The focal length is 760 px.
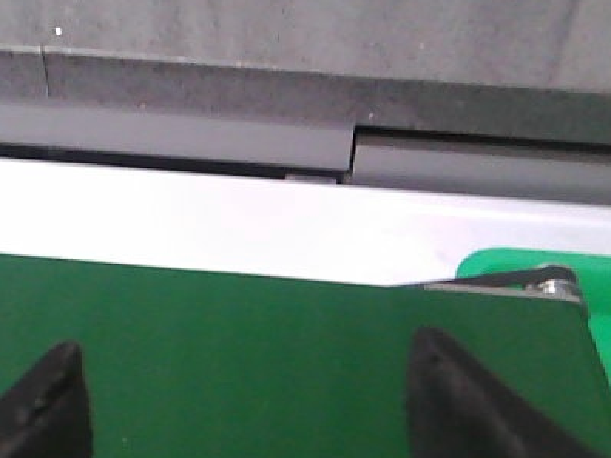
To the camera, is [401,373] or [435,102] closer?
[401,373]

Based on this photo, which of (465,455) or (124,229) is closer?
(465,455)

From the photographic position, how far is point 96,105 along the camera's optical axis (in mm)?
540

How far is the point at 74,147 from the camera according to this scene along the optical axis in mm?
561

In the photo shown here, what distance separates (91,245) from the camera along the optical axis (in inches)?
19.39

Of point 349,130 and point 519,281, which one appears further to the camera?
point 349,130

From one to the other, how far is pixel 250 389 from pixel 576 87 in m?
0.319

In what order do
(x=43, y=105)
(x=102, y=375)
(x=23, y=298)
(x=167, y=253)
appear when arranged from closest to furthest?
(x=102, y=375) < (x=23, y=298) < (x=167, y=253) < (x=43, y=105)

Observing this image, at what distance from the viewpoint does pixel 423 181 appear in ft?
1.921

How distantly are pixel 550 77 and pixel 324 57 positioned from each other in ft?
0.496

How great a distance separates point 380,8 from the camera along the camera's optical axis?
1.963ft

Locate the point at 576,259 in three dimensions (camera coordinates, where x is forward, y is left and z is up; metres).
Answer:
(0.480, -0.163, -0.018)

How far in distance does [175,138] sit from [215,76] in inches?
2.73

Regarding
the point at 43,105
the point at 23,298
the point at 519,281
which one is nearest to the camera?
the point at 23,298

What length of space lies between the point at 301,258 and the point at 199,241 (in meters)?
0.069

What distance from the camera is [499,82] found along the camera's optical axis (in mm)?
516

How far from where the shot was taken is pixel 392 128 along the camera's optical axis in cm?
56.3

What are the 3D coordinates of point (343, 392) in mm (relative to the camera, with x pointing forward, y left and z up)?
(336, -16, -70)

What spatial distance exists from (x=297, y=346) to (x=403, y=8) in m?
0.347

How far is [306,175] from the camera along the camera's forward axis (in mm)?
586

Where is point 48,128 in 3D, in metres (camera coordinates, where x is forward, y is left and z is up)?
(0.548, 0.190, 0.074)

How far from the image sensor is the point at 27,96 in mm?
520

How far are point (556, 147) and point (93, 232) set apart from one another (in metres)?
0.334
